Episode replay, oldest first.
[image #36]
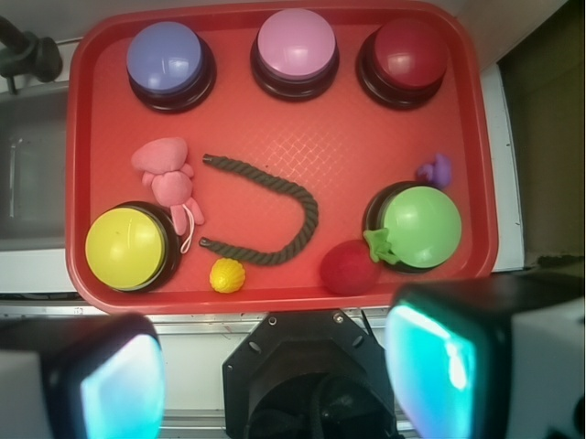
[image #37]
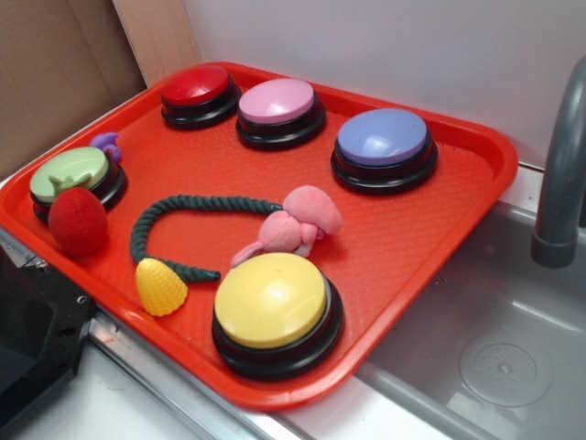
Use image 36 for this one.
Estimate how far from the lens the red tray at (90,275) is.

281 mm

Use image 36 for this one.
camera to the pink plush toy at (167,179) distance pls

268 mm

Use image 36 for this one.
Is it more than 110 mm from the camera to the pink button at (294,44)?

yes

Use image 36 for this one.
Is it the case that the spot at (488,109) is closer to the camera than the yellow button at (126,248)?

no

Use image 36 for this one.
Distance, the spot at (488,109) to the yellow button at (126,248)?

393 mm

